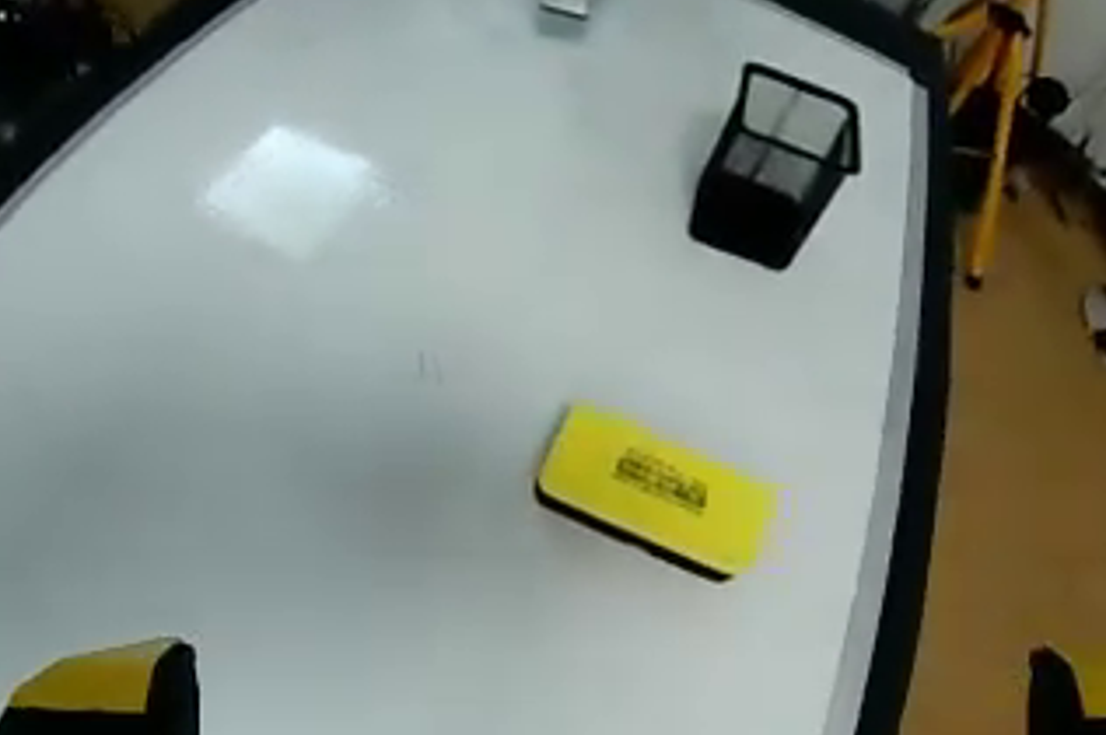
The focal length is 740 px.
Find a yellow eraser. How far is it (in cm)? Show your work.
Position in the image: (614, 477)
Opposite edges: (550, 446), (761, 539)
Span in pixels = √((761 - 550)² + (539 - 446)²) = 231 px
True span ≈ 11.0 cm
Distance = focal length · true span / span in pixels = 740 · 11.0 / 231 = 35.2 cm
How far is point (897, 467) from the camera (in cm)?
41.2
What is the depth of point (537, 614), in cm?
32.1
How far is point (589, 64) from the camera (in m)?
0.56
